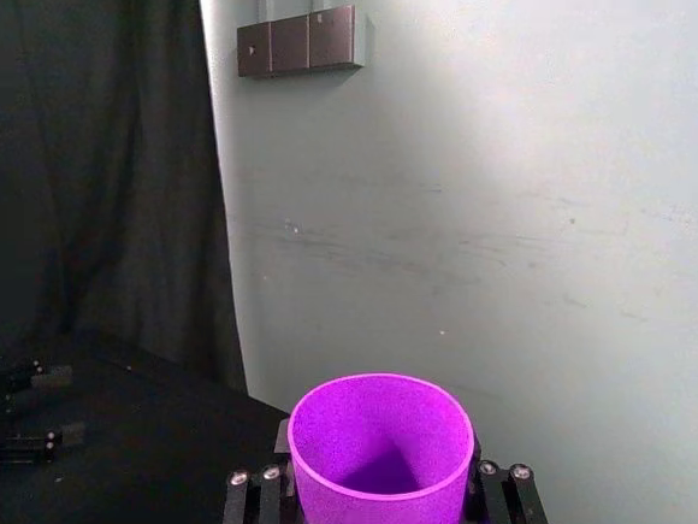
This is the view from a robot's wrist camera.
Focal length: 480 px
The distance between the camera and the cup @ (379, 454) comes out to 16.1cm.
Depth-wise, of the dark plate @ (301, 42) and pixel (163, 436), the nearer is pixel (163, 436).
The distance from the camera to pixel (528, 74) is 64.3cm.
